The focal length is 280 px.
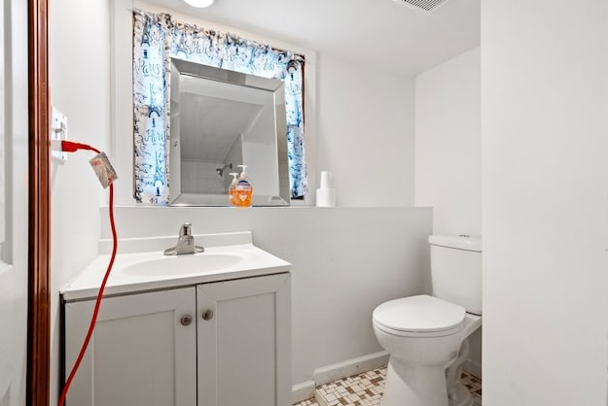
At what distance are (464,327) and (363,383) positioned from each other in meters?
0.68

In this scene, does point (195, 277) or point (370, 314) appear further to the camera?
point (370, 314)

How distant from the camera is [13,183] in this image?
445mm

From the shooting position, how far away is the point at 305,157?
69.6 inches

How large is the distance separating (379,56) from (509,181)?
124 cm

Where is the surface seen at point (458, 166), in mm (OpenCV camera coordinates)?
(1013, -240, 1877)

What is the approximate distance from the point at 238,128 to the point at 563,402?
171 cm

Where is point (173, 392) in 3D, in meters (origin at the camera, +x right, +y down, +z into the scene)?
(-0.37, 0.54, 0.81)

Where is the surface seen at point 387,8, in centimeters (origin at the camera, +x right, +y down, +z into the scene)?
(42, -97, 142)

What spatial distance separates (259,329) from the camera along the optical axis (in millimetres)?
931

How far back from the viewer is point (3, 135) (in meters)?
0.41

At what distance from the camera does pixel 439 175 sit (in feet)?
6.58

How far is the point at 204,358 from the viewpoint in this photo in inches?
33.4

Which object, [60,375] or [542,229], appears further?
[542,229]

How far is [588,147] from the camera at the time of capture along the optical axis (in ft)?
2.84

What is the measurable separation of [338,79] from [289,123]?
501mm

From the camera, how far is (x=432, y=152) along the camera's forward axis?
205cm

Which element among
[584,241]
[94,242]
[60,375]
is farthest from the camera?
[94,242]

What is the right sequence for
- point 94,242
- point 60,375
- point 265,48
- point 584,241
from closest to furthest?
point 60,375 < point 584,241 < point 94,242 < point 265,48

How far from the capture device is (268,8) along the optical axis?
4.64 feet

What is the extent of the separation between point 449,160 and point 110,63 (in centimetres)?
201

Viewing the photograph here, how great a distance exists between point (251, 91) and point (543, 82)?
1.30m

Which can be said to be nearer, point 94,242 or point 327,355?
point 94,242
